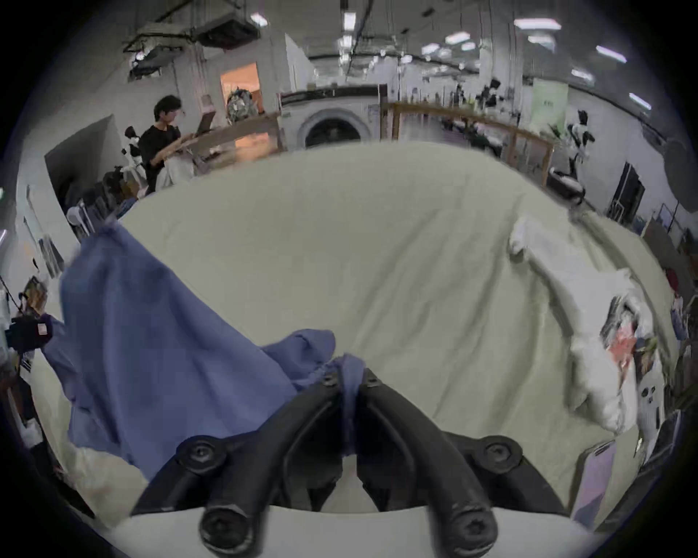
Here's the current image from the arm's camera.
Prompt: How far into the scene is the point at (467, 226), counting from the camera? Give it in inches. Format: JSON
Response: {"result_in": 11.0}

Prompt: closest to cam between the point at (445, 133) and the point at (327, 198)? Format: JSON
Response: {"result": "point at (327, 198)"}

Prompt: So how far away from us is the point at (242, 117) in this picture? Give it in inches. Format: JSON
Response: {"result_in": 40.6}

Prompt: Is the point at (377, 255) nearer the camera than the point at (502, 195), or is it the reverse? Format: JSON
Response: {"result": "point at (377, 255)"}

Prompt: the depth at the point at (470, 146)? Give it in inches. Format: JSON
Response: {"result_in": 112.9}

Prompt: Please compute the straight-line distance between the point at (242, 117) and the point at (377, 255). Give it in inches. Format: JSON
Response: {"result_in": 61.6}

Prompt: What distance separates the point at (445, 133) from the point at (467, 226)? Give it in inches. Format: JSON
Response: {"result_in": 249.9}

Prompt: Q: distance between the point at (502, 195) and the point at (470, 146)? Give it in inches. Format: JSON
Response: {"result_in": 152.2}

